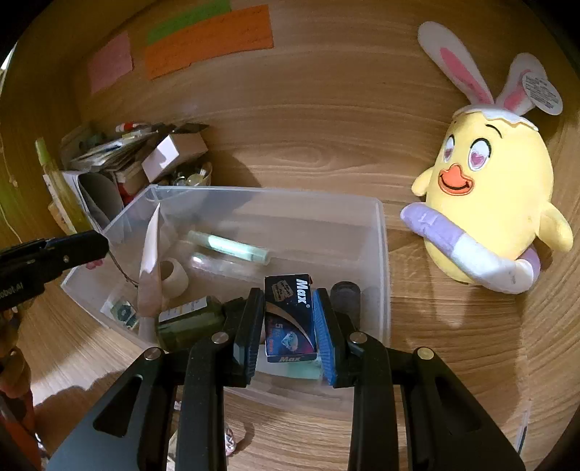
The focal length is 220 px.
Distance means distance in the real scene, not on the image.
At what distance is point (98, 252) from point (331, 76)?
0.29 meters

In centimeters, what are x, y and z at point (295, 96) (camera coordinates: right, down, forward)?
(1.2, -17.5, 23.2)

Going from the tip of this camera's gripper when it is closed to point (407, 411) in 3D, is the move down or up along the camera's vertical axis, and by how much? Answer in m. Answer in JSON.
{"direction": "down", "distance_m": 0.020}

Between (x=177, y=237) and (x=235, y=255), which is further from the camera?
(x=177, y=237)

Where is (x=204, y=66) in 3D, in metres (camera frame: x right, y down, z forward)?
(-0.108, -0.234, 0.218)

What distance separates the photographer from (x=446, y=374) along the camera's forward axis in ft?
0.17

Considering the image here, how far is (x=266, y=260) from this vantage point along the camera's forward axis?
220 mm

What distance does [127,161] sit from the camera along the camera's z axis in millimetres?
236

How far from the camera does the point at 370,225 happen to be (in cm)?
19.2

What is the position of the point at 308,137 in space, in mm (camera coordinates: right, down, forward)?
(30, -132, 266)

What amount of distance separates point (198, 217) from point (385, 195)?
0.818 feet

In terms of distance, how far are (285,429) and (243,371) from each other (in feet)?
0.34

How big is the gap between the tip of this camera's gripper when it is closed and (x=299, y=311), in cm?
1.4

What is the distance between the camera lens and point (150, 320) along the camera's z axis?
164 millimetres

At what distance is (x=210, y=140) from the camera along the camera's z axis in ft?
0.98

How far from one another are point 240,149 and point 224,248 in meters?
0.15

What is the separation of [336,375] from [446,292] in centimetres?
19.0

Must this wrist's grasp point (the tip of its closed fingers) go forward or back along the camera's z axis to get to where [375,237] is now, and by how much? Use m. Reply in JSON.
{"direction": "forward", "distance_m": 0.032}

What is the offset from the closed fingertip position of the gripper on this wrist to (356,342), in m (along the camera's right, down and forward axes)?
(0.025, 0.001, -0.056)

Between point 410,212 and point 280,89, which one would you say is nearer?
point 410,212

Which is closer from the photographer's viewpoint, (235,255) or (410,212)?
(410,212)

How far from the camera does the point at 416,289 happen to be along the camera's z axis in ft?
0.63

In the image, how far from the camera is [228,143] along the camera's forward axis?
0.30 m

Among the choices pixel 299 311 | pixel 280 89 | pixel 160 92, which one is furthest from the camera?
pixel 160 92

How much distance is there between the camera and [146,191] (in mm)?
226

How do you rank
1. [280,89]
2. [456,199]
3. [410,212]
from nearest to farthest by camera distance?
1. [456,199]
2. [410,212]
3. [280,89]

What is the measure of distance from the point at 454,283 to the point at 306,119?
0.26 meters
